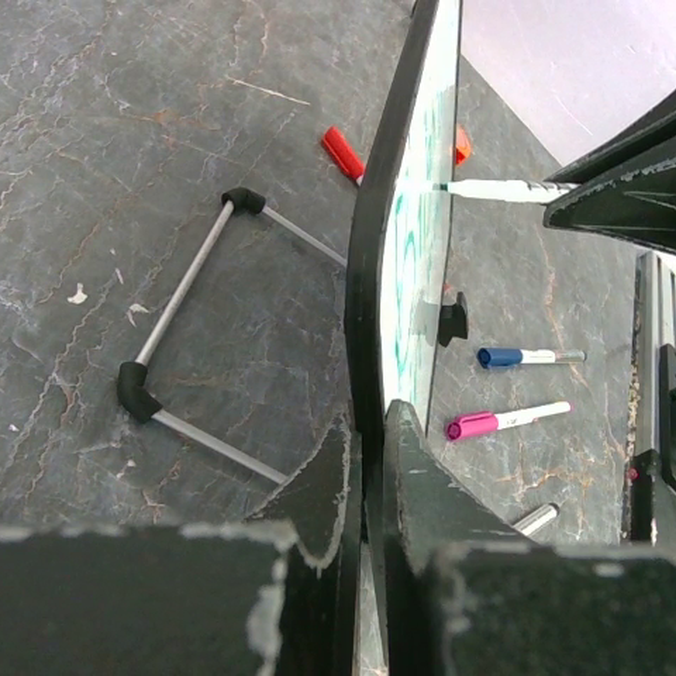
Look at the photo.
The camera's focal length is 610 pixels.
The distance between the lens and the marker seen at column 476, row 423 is 14.7 inches.
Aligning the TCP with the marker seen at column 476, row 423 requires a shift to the right.
